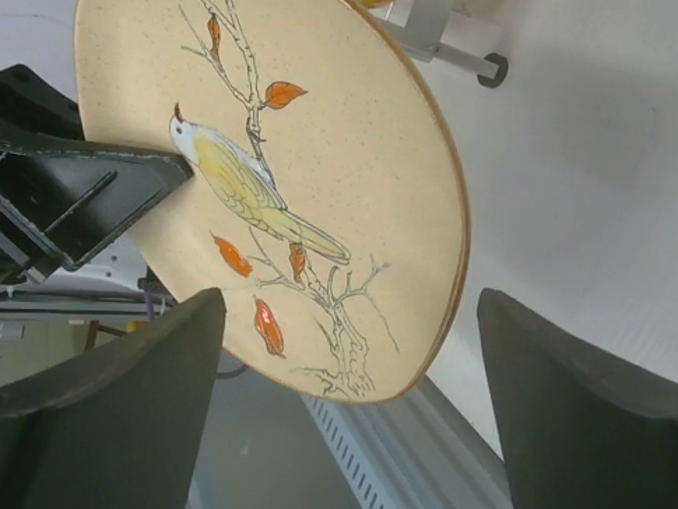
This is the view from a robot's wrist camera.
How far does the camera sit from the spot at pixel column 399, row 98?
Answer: Depth: 6.0 in.
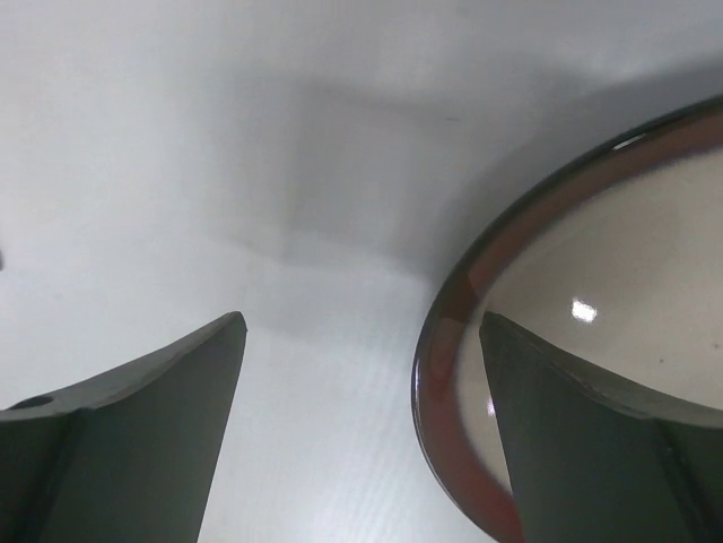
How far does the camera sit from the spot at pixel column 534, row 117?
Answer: Depth: 5.2 in.
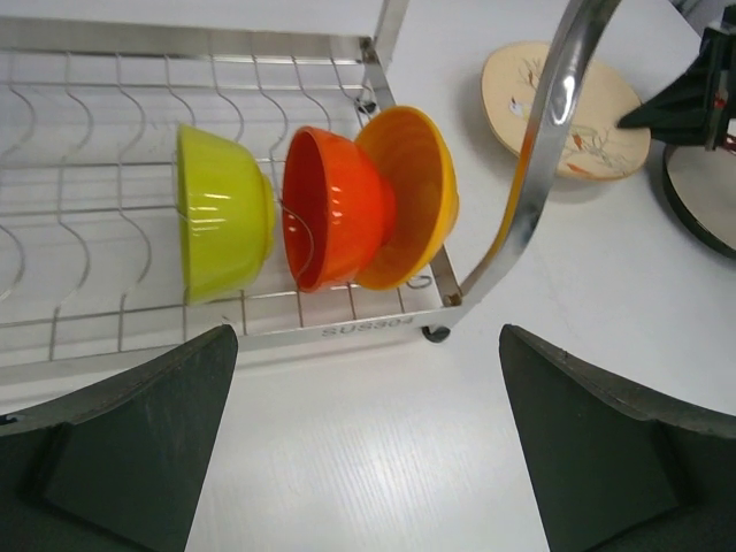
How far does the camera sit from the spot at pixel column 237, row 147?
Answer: Depth: 10.7 in.
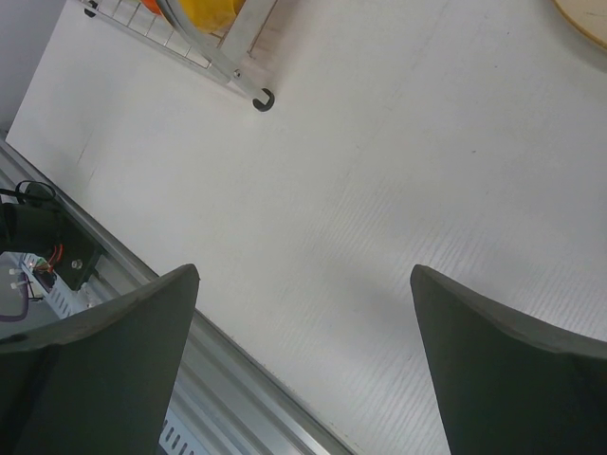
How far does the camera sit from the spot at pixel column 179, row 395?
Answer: Depth: 15.3 in.
